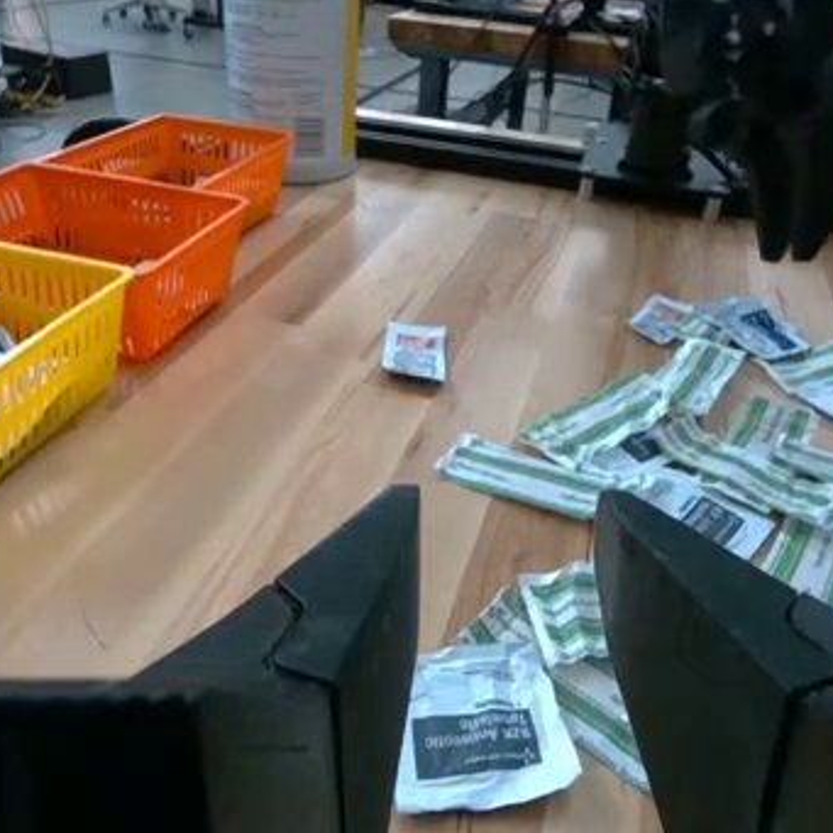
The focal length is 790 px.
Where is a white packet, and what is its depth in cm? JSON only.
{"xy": [414, 343], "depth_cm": 44.1}
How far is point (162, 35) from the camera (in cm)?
453.3
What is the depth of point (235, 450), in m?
0.351
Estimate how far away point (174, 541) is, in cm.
30.0
